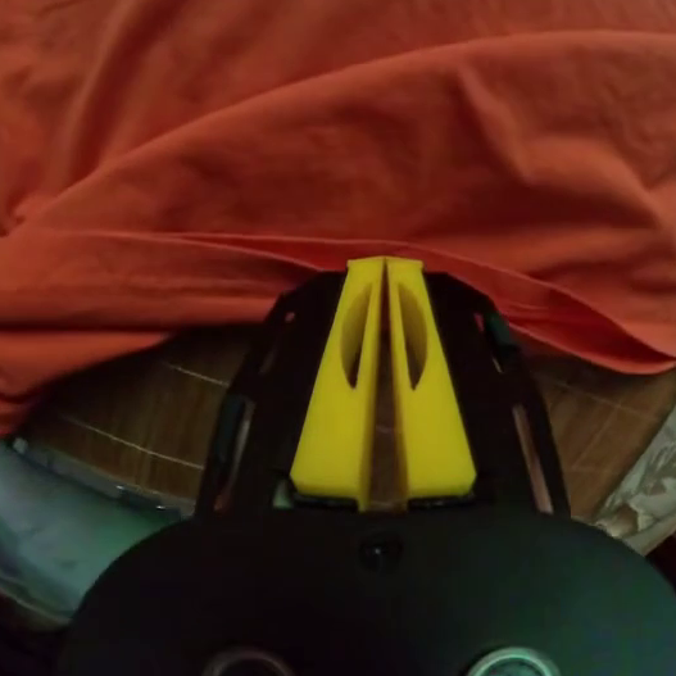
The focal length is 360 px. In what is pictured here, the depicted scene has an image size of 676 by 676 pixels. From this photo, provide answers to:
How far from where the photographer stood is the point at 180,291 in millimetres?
121

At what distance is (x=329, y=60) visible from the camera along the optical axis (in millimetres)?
106

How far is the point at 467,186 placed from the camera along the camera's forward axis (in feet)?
0.396

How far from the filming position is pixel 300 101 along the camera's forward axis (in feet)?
0.324

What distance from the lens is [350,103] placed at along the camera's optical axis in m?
0.100

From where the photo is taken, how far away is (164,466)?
187mm

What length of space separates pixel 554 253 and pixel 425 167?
0.081 metres

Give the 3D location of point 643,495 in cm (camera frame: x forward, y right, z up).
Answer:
(27.7, 31.5, -18.8)

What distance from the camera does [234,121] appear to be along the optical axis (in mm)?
99

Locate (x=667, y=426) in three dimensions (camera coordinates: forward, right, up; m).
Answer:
(0.242, 0.304, -0.100)

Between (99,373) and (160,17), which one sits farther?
(99,373)

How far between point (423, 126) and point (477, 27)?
5.9cm

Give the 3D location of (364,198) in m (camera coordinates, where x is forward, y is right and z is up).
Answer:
(0.119, 0.009, 0.049)

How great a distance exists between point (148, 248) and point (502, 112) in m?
0.138

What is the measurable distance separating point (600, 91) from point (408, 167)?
104 millimetres

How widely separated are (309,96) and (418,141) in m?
0.041

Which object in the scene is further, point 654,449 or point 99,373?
point 654,449

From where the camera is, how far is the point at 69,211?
105mm

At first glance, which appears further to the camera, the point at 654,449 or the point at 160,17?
the point at 654,449

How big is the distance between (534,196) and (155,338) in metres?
0.164

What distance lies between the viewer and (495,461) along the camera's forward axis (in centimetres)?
6.3
